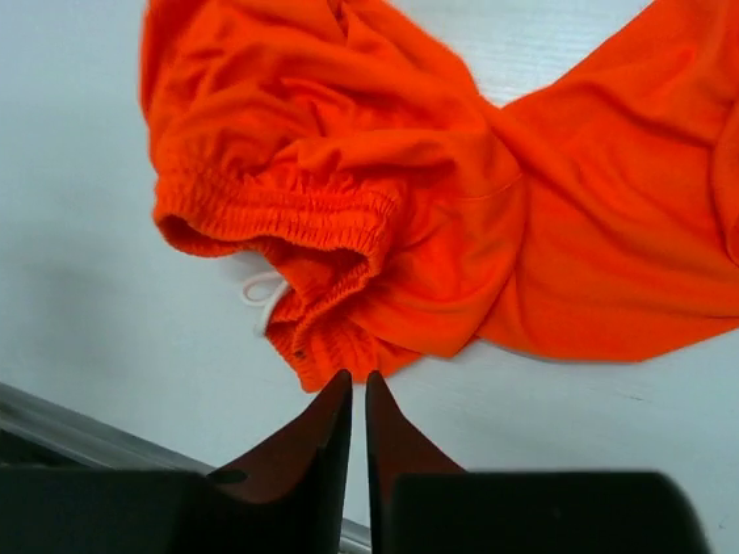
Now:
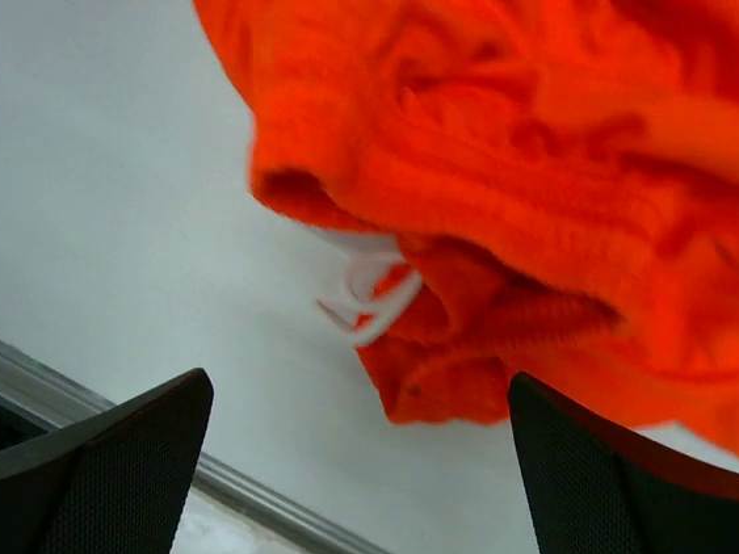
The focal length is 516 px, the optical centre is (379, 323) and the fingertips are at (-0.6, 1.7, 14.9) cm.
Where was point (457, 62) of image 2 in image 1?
[269, 153]
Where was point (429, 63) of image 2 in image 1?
[252, 157]
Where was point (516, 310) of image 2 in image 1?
[339, 282]
